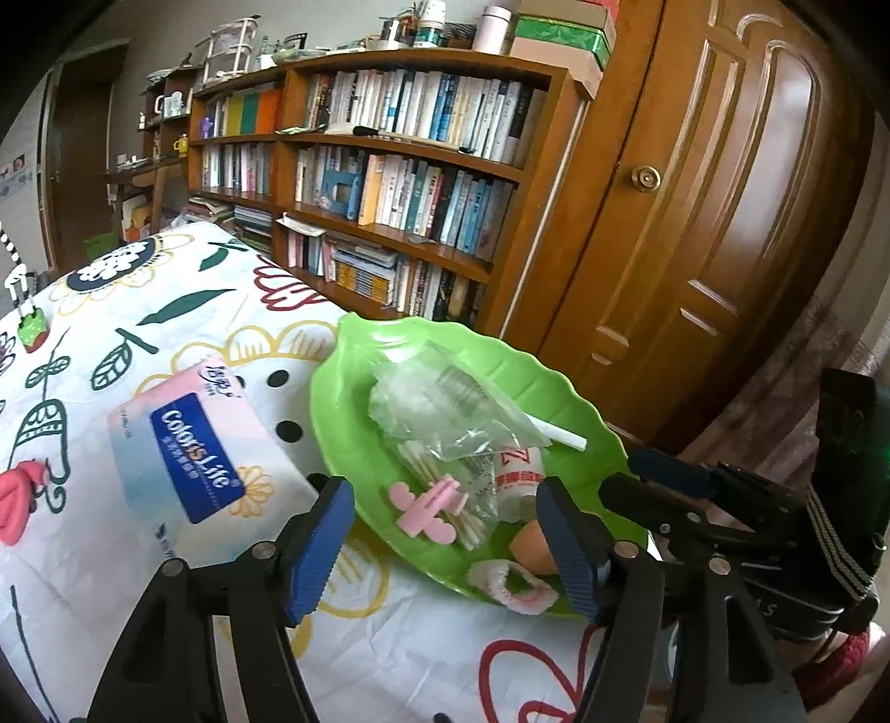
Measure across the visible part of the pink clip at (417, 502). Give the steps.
True size ≈ 3.8 cm
Endpoints: (389, 496), (459, 513)
Apparent size = √((459 − 389)² + (513 − 496)²) = 72 px
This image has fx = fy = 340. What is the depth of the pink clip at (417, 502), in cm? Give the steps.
Distance from the camera = focal length × true size ÷ apparent size = 340 × 3.8 ÷ 72 = 17.9 cm
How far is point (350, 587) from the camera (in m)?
0.15
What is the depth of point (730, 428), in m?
0.68
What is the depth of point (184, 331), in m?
0.24
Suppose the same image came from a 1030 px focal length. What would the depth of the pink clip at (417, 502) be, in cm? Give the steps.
Distance from the camera = focal length × true size ÷ apparent size = 1030 × 3.8 ÷ 72 = 54.4 cm
